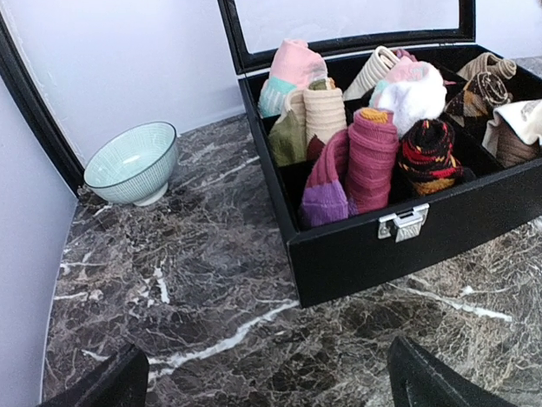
How far off is the spot at (x=361, y=289) from whoever took this picture?
Answer:
7.6 inches
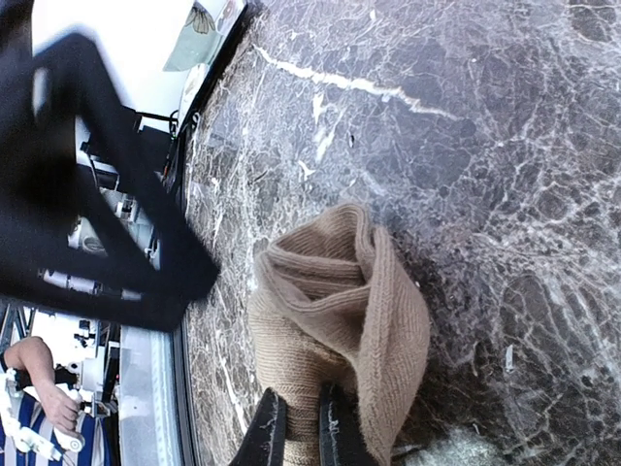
How far off is the spot at (x=311, y=336) from whoever took this picture?
Answer:
3.4 inches
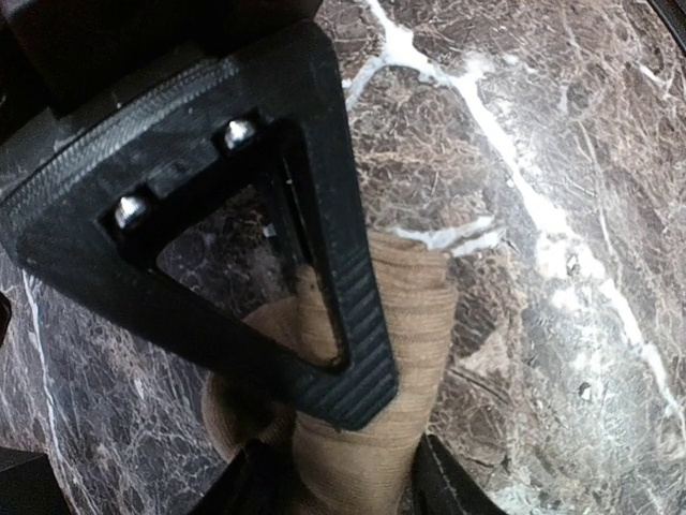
How far off is the spot at (x=577, y=418) from whoever took this picture?
Answer:
3.6 inches
